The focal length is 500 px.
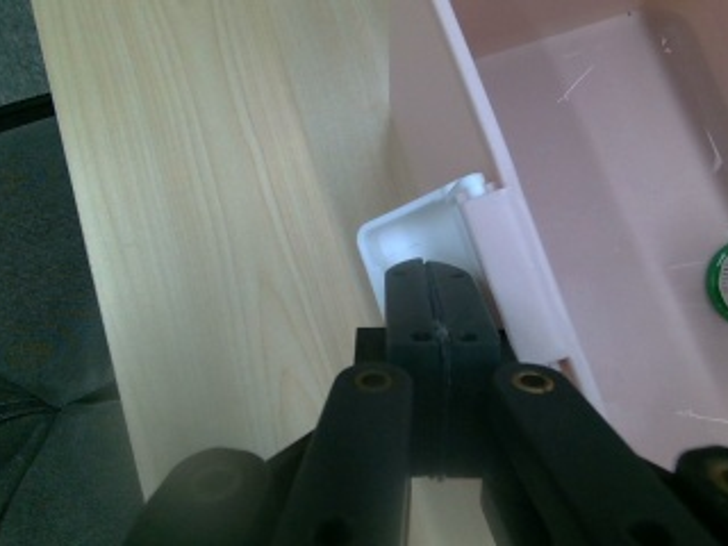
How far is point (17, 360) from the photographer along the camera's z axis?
0.30 metres

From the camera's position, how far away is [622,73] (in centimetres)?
21.6

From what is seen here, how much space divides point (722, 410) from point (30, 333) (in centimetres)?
36.5

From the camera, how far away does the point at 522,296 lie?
3.30 inches

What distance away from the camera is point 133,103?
22.8 cm

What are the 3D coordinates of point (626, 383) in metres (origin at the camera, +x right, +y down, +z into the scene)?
(0.111, 0.047, 0.204)

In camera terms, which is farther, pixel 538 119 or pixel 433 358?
pixel 538 119

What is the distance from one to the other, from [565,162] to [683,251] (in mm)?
63

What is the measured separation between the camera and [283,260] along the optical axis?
0.22 meters

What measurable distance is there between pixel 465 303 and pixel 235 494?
51mm

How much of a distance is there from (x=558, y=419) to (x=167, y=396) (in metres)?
0.19

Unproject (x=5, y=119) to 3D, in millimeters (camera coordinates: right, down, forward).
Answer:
(-275, -118, 388)

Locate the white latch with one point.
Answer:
(417,235)

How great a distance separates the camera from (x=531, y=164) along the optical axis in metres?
0.21

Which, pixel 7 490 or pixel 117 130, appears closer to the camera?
pixel 117 130

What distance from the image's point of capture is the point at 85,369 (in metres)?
0.32

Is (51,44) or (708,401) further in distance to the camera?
(51,44)

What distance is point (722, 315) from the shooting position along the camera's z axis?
0.20 m
